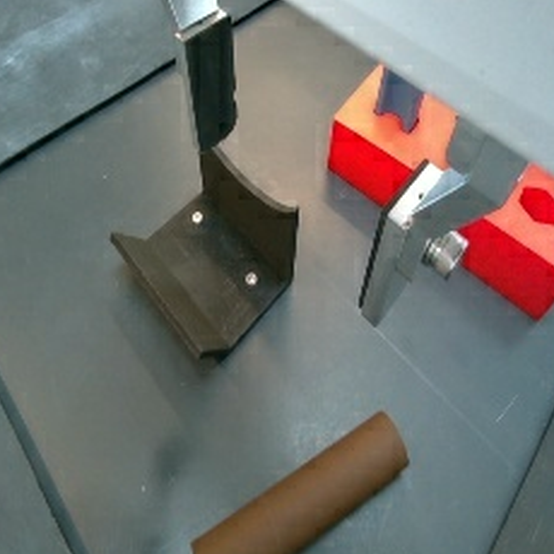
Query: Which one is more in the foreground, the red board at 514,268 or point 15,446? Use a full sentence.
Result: Of point 15,446 and the red board at 514,268, the one nearer the lens is point 15,446.
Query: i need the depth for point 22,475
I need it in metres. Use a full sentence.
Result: The distance from the camera to point 22,475 is 0.251m.
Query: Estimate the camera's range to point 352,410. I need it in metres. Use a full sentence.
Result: Judging by eye, point 352,410 is 0.296m from the camera.
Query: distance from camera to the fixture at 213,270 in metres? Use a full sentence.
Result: The depth at the fixture at 213,270 is 0.339m.
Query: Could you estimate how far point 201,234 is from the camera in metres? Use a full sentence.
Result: From where the picture was taken, point 201,234 is about 0.357m away.
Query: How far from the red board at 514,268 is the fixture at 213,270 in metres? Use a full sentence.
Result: The Euclidean distance from the fixture at 213,270 to the red board at 514,268 measures 0.264m.
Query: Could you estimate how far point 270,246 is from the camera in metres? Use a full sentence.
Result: From the viewpoint of this photo, point 270,246 is 0.331m away.
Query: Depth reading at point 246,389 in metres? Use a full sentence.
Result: The distance from the camera to point 246,389 comes out to 0.300m.
